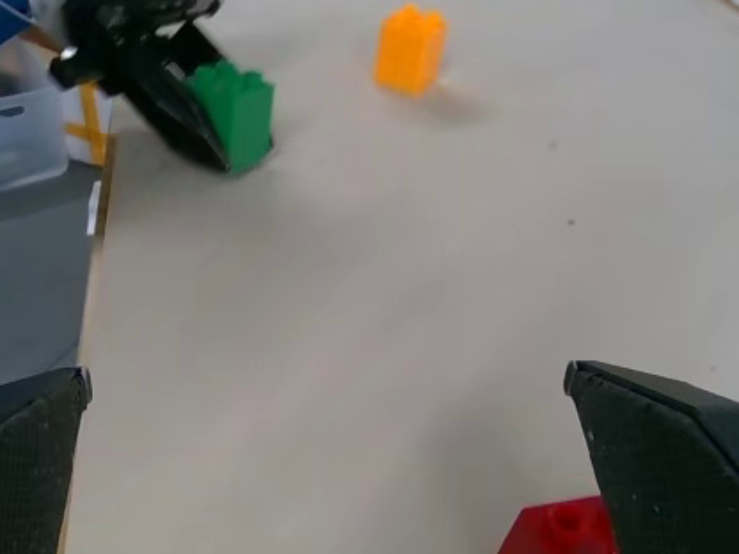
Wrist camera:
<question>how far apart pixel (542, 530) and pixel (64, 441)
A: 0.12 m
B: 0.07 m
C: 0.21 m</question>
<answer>A</answer>
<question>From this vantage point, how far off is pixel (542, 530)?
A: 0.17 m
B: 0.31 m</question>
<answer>A</answer>
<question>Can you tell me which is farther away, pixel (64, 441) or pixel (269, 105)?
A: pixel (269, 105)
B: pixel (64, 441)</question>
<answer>A</answer>
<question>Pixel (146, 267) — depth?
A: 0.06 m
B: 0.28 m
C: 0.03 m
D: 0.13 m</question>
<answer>B</answer>
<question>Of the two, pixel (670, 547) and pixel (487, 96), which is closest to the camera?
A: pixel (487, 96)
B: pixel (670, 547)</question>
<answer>B</answer>
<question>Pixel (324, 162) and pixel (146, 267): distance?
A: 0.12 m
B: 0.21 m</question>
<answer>A</answer>
